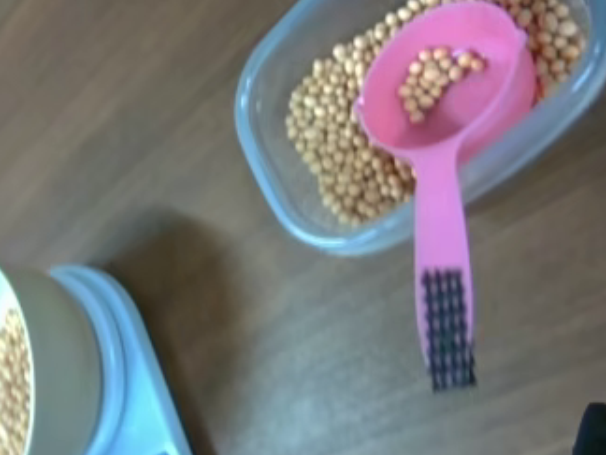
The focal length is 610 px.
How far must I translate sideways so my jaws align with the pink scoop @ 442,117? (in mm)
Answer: right by 73 mm
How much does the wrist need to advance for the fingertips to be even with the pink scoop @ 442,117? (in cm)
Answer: 20.4 cm
